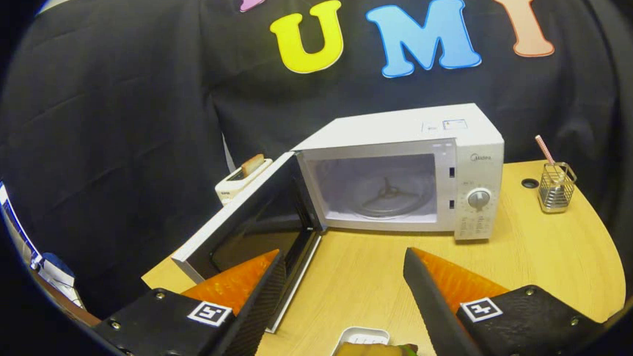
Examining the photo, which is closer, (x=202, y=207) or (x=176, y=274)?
(x=176, y=274)

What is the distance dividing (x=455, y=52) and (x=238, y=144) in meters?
1.035

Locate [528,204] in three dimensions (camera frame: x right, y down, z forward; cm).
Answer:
(48.2, 8.5, 39.2)

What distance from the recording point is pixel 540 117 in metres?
0.500

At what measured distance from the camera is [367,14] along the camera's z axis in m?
0.624

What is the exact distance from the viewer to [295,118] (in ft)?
3.096

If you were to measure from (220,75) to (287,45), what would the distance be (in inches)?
15.54

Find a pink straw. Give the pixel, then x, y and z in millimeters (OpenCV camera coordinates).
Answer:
(545, 149), at (497, -59, 344)

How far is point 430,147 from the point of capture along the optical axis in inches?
13.82

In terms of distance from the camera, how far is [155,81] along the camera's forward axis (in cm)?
79.7

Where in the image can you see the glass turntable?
[390, 194]

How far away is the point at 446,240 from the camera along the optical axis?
1.360ft

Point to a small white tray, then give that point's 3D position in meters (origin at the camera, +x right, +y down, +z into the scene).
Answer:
[362,335], at (0.058, 0.272, 0.281)

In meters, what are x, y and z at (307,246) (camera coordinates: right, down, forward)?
(-0.021, 0.162, 0.482)

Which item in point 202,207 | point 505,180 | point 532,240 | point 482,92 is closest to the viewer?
point 532,240

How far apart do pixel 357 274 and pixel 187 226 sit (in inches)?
33.58

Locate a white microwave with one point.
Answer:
[414, 169]

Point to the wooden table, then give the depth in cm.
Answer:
(528, 261), 27.3 cm

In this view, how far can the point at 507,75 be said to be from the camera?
0.508 metres

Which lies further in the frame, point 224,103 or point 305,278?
point 224,103

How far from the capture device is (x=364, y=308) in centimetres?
33.5

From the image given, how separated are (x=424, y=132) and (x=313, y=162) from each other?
233 mm
